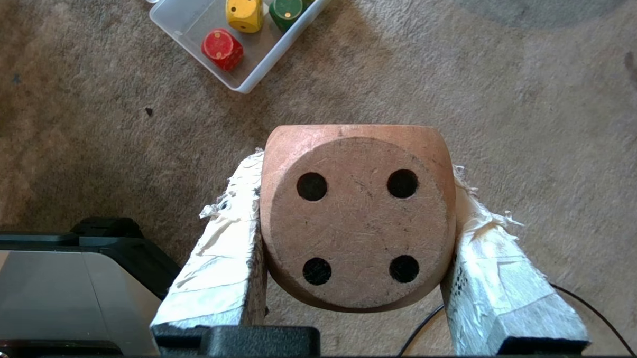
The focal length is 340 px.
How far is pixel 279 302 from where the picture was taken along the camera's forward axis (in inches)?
22.60

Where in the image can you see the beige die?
[356, 217]

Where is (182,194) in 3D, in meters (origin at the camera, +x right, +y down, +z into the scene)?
(-0.231, 0.027, 0.574)

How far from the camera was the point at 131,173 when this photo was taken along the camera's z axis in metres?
0.57

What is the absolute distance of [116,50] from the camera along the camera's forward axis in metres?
0.57

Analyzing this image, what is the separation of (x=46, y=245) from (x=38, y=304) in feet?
0.19

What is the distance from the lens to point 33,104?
0.57 meters

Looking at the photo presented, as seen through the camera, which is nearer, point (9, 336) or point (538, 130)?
point (9, 336)

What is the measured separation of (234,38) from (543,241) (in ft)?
2.02

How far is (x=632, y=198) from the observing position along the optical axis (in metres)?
0.59

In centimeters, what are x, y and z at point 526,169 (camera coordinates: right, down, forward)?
(35.8, -1.6, 58.0)

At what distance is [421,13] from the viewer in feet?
1.88

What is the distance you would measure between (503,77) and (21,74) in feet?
2.67

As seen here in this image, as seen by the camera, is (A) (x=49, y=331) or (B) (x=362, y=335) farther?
(B) (x=362, y=335)

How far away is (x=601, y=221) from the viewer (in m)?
0.59

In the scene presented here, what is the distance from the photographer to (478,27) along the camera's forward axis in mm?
576

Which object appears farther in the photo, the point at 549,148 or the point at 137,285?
the point at 549,148

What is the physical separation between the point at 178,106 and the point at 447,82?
17.93 inches
